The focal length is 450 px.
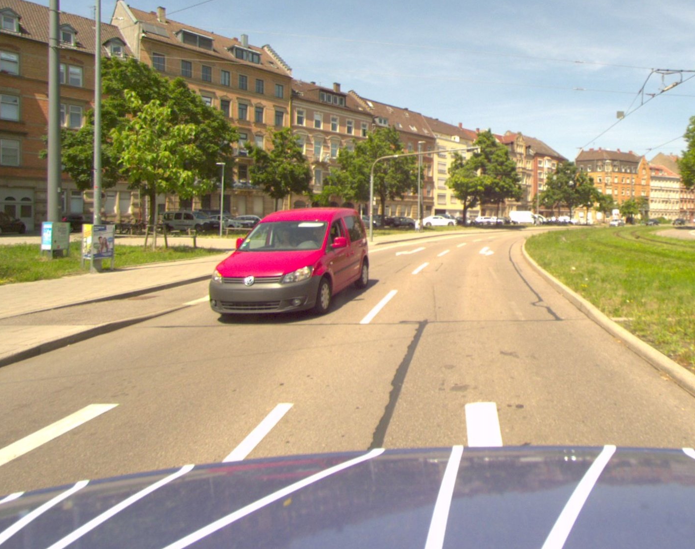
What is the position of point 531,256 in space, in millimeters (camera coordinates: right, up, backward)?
(6712, 570, -15231)

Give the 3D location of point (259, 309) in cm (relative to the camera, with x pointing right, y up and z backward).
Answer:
(-118, -49, -739)

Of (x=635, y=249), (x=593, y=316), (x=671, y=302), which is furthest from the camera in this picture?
(x=635, y=249)

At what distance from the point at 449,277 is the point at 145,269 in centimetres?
926

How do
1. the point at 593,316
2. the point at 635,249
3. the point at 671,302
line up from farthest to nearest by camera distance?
the point at 635,249
the point at 671,302
the point at 593,316

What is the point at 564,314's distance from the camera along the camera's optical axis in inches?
277

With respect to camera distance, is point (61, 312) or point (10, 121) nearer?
point (61, 312)

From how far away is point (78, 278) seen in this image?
1341 cm

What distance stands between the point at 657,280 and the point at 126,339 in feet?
33.6

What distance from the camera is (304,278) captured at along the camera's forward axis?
24.7 feet

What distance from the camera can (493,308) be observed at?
796 centimetres

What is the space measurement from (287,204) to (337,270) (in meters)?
50.8

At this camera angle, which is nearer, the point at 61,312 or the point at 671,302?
the point at 671,302

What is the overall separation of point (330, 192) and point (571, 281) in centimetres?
5249

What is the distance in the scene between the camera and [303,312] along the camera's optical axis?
7.28 meters

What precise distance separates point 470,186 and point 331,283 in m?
48.2

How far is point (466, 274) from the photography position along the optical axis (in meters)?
12.8

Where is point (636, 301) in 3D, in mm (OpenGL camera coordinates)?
(4740, -508, -6584)

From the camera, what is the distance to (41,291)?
456 inches

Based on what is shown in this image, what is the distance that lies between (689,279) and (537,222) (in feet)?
198

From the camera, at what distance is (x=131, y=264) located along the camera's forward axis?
16.8 m

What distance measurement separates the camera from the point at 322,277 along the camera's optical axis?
7.78 m

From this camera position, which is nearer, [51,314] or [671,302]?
[671,302]
